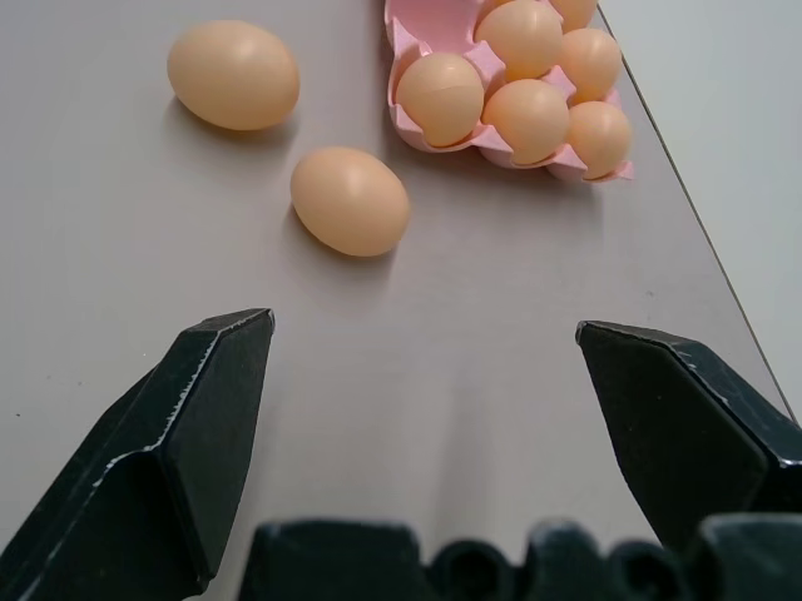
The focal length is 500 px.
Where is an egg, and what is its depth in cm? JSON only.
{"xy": [232, 71], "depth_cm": 17.2}
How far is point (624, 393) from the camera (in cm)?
8.5
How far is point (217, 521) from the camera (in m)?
0.07
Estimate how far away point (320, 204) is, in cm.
17.4
